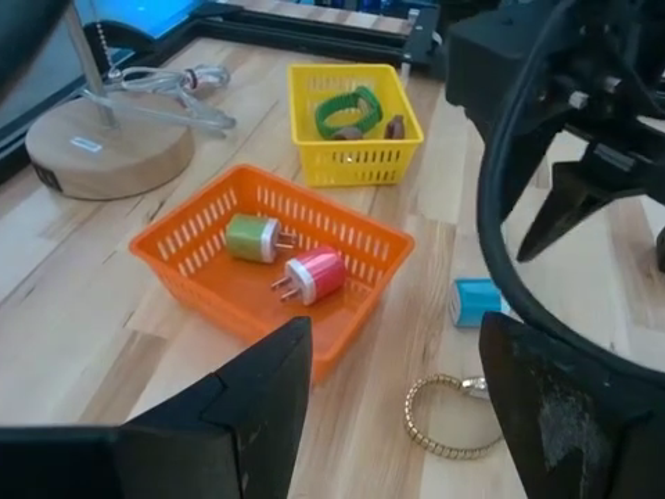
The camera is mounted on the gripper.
To turn away from the small orange bin at pixel [180, 251], should the wrist camera pan right or left?
right
If only the left half of the picture were blacked out, would the small orange bin at pixel [180, 251] be mostly blacked out too?
yes
